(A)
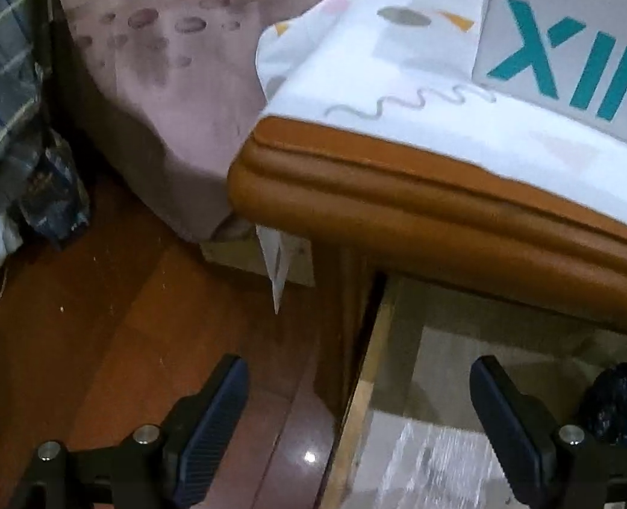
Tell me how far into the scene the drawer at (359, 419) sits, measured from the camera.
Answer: 0.206 m.
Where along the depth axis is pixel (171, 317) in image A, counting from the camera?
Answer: 0.617 m.
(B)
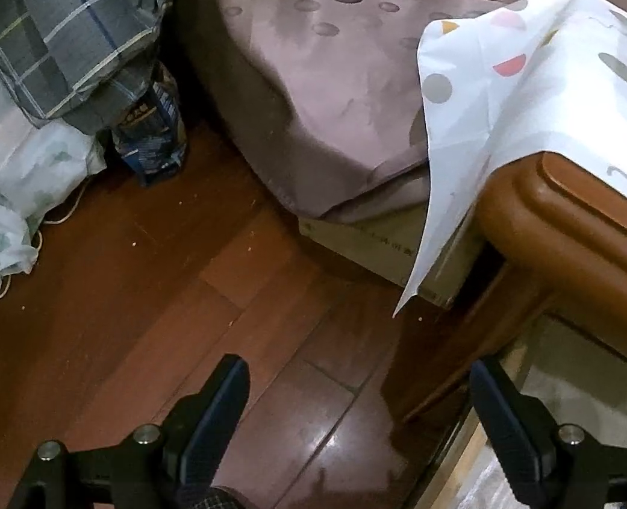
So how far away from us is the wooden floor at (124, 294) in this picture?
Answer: 0.630 m.
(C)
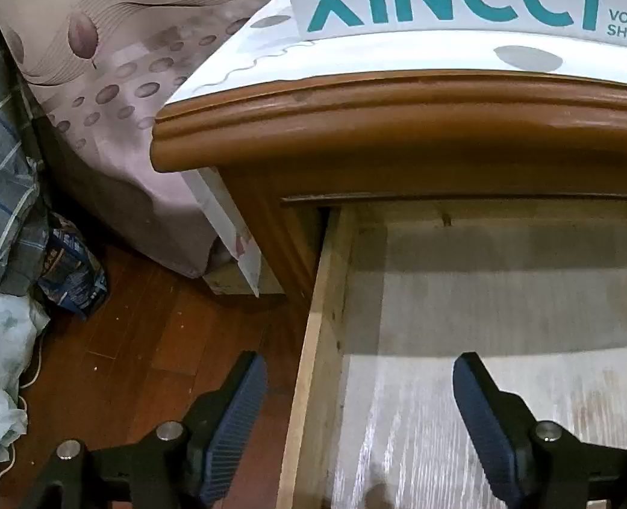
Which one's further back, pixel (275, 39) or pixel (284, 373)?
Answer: Pixel (284, 373).
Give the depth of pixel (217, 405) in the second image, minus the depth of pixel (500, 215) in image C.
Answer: -0.251 m.
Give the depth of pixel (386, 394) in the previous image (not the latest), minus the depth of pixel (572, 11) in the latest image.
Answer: 0.393 m.
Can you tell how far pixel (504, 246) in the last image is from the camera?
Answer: 0.324 m.
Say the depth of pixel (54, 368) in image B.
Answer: 0.550 m.
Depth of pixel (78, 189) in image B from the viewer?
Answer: 0.785 m.
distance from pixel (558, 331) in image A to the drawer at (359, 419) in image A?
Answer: 0.222 m.
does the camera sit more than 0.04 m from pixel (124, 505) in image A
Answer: Yes.
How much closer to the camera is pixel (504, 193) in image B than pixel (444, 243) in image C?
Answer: 0.241 m.
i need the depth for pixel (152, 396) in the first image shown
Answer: 0.537 m.
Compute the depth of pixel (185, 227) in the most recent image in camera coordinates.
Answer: 0.567 m.
